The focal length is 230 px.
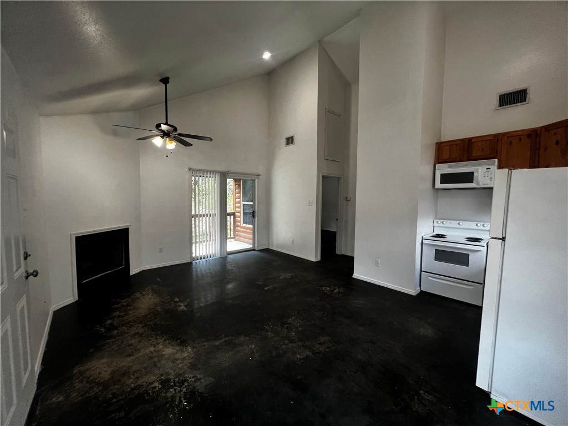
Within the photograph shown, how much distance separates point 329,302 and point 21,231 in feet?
10.8

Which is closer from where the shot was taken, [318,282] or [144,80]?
[144,80]

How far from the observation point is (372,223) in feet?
12.9

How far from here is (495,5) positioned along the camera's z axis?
11.1 feet

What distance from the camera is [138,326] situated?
2668 mm

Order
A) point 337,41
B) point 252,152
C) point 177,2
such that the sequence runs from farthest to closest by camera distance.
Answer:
1. point 252,152
2. point 337,41
3. point 177,2

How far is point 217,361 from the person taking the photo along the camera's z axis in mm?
2127

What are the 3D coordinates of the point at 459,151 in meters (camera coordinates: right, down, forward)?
(2.70, -0.95, 3.50)

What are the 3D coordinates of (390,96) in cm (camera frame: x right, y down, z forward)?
(169, -185, 361)

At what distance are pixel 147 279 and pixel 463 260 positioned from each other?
16.9 ft

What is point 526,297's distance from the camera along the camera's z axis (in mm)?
1602

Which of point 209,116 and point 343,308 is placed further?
point 209,116

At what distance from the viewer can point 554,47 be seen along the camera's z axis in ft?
9.81

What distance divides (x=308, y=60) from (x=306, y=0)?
2.27 m

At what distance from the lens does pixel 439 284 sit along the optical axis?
350 cm

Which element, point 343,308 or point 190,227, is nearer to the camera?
point 343,308

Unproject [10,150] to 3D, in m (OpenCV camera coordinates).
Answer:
(-1.87, -0.43, 1.56)

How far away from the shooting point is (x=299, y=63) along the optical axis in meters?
5.39

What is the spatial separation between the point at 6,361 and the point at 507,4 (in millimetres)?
6438

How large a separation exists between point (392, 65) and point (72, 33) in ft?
12.8

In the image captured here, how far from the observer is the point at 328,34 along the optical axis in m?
4.69

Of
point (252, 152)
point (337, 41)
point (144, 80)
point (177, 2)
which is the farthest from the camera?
point (252, 152)

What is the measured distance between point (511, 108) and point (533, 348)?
343 cm
